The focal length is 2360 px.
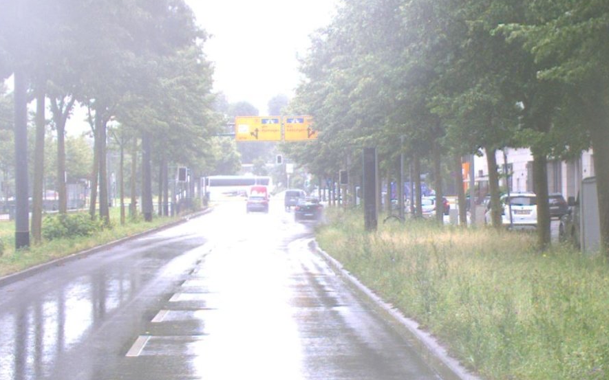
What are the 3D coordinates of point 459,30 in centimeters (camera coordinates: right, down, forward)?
(267, -274, 4063)

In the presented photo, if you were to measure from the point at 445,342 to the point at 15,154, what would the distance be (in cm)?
2538

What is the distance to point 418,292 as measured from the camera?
32324 mm

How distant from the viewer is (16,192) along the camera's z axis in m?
50.9

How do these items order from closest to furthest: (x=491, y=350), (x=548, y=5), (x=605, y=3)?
(x=491, y=350)
(x=605, y=3)
(x=548, y=5)

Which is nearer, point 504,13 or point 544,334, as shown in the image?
point 544,334

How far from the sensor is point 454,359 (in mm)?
26722

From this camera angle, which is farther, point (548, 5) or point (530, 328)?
point (548, 5)

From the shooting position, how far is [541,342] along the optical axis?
802 inches

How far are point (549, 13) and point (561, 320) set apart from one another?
54.7 ft

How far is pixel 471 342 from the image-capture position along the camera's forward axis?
77.9ft

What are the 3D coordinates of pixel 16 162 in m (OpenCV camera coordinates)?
(-6.19, -0.59, 50.89)

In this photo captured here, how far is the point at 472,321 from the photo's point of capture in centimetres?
2321

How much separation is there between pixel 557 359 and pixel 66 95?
42.2 meters

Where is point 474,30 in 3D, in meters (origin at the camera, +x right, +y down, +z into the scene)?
(2.95, -2.76, 40.93)

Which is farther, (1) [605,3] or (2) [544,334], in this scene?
(1) [605,3]

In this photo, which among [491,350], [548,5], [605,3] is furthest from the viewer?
[548,5]

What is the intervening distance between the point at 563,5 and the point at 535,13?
23.0 inches

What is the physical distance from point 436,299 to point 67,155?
32.0 metres

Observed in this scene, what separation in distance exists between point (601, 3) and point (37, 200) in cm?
2566

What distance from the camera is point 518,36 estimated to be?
39139 millimetres

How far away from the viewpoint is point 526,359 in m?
19.9

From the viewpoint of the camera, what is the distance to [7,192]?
50.8m
